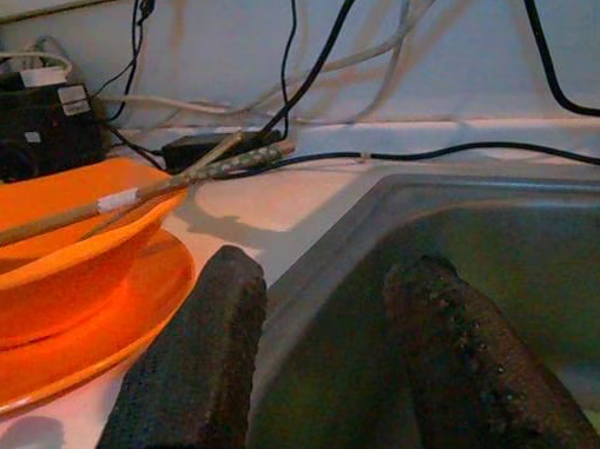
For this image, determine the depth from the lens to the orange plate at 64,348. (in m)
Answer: 0.228 m
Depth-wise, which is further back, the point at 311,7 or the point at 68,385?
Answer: the point at 311,7
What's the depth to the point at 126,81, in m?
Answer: 0.624 m
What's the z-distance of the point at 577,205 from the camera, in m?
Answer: 0.348 m
